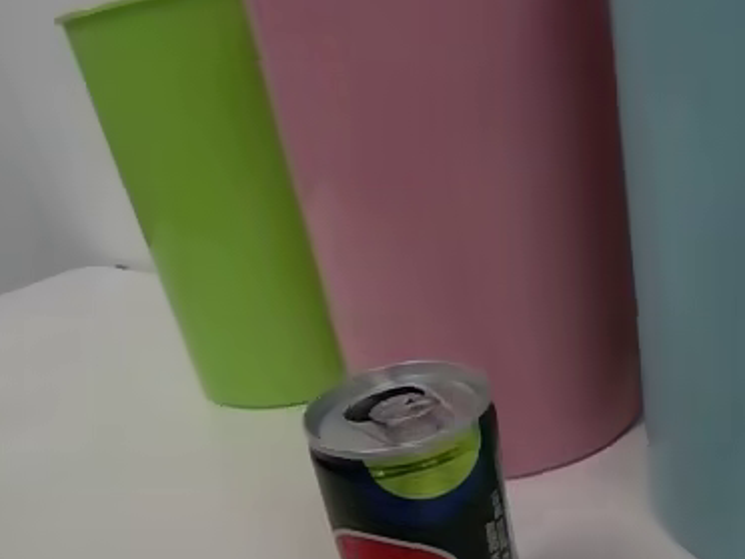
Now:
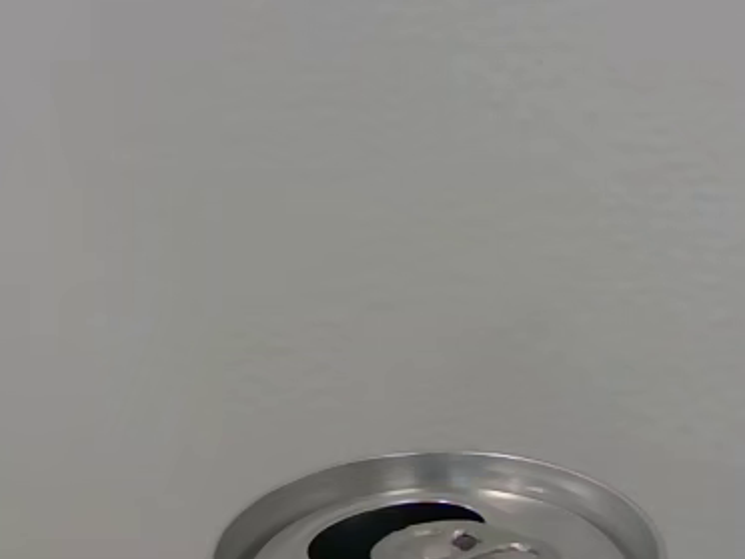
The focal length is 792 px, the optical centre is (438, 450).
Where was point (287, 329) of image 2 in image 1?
out of view
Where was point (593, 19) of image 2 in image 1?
out of view
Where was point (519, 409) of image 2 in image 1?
out of view
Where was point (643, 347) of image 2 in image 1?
out of view
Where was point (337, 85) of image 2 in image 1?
out of view
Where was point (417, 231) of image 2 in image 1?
out of view
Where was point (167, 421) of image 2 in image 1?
out of view
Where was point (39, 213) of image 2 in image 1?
out of view
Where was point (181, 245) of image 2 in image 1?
out of view
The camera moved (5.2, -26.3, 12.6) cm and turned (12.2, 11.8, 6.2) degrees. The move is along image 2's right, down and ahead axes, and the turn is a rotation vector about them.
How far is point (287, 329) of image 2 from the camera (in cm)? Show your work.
Match in image 1: out of view, so can't triangulate
Depth ≈ 19.9 cm
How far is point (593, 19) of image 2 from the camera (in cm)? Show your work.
Match in image 1: out of view, so can't triangulate
Depth ≈ 14.1 cm
